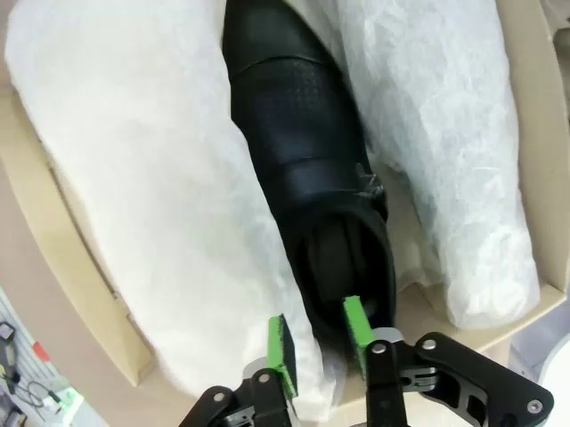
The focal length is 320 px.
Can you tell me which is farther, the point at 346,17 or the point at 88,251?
the point at 88,251

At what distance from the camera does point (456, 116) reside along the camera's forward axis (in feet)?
0.51

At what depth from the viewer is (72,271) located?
0.828 ft

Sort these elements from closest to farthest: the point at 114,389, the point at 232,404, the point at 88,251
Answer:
the point at 232,404 < the point at 88,251 < the point at 114,389

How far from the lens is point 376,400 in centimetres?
7.9

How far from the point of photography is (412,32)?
0.472ft

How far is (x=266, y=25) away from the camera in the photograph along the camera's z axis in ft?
0.54

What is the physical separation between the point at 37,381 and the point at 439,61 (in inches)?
32.05

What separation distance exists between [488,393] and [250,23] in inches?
8.33

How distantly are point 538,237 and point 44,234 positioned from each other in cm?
42.2

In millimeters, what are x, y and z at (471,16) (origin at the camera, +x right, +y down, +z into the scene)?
(106, -126, 137)

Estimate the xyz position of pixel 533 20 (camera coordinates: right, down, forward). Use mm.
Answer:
(154, -135, 130)

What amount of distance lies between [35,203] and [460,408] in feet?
1.05

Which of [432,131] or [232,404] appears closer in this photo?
[232,404]

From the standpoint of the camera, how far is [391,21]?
143mm

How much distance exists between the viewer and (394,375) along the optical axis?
0.285 feet

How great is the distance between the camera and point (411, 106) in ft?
0.52

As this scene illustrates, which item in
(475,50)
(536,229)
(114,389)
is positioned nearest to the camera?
(475,50)

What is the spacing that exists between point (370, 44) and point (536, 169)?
0.16m

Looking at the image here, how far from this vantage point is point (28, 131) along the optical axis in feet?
0.68

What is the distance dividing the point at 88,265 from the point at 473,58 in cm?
35.3

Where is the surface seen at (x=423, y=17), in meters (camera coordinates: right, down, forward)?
(0.073, -0.118, 0.139)

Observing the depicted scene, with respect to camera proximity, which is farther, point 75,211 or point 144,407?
point 144,407
